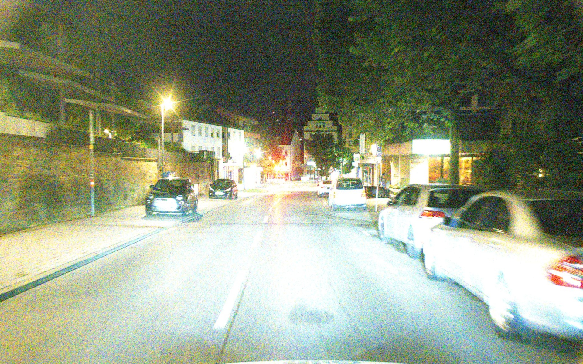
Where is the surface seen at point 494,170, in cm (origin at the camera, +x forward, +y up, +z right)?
(1514, 25, 611)

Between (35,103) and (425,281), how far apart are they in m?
52.8

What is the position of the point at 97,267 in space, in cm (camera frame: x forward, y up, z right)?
(883, -151, -359)

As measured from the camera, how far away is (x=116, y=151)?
1018 inches

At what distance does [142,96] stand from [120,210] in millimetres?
49357

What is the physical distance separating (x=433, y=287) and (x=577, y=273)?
10.2ft

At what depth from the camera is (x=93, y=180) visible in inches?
737

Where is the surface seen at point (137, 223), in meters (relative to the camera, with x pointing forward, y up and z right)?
(16.56, -1.44, -5.37)

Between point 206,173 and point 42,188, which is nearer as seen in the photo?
point 42,188

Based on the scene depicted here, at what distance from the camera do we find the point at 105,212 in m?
20.8

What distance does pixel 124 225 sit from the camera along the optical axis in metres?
15.8

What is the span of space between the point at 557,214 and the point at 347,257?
5.47 meters

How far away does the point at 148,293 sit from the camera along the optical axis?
21.9 ft

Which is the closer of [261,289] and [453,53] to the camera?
[261,289]

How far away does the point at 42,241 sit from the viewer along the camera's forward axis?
37.6ft

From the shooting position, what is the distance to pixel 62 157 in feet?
54.5

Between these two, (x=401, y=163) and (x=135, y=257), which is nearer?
(x=135, y=257)

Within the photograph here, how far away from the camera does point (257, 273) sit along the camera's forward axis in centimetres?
798

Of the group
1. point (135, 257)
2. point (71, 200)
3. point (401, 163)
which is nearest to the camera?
point (135, 257)

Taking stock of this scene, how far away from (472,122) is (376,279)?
77.0 ft

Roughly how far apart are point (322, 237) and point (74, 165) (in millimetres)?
10187

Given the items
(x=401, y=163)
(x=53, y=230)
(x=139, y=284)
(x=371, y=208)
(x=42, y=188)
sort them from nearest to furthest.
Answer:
(x=139, y=284) → (x=53, y=230) → (x=42, y=188) → (x=371, y=208) → (x=401, y=163)

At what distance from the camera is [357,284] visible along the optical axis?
23.9 ft
